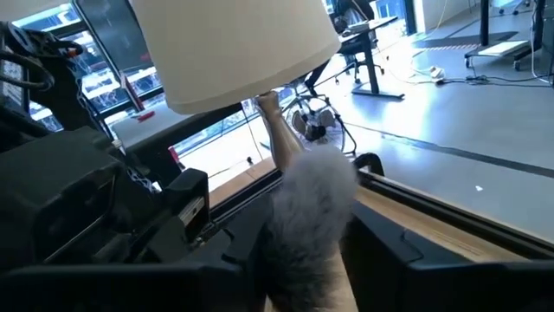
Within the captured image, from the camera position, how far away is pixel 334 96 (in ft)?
12.879

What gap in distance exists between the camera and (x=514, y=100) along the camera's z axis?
2.343m

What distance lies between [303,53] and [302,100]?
321.6 centimetres

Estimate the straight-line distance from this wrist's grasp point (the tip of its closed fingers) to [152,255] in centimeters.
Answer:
10.1

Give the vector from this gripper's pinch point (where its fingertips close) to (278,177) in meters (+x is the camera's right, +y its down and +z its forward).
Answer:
(-0.020, 0.029, 0.557)

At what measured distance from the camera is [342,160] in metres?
0.088

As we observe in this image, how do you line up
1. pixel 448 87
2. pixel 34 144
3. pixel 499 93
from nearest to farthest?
pixel 34 144, pixel 499 93, pixel 448 87

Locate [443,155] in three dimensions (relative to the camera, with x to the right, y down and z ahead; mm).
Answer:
(1164, -10, 2020)

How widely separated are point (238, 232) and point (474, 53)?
4.000m

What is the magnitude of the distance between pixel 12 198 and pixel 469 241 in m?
0.462

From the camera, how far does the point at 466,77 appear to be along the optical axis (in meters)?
2.973

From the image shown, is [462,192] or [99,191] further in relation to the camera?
[462,192]

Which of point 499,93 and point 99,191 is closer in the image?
point 99,191

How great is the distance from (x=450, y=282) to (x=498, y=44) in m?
4.164

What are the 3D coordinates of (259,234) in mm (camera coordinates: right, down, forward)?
(-6, 20, 72)

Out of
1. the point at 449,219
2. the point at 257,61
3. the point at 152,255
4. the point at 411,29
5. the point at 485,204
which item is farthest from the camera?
the point at 411,29

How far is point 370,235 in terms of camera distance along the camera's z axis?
7.5 cm

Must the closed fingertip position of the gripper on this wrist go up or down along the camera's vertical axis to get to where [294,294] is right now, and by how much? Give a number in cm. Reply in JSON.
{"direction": "down", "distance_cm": 2.2}

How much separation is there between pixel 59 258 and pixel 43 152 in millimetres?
53

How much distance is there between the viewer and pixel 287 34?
298mm

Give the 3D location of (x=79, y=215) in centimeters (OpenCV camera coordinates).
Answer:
(-9.8, 2.8, 13.4)

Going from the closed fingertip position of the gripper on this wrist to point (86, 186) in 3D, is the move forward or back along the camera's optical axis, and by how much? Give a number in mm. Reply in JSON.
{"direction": "forward", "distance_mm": 21}

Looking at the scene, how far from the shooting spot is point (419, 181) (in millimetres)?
1869

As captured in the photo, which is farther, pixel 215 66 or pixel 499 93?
pixel 499 93

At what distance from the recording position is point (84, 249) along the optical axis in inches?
5.67

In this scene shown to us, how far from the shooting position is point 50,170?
12.2cm

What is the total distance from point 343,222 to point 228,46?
0.258 metres
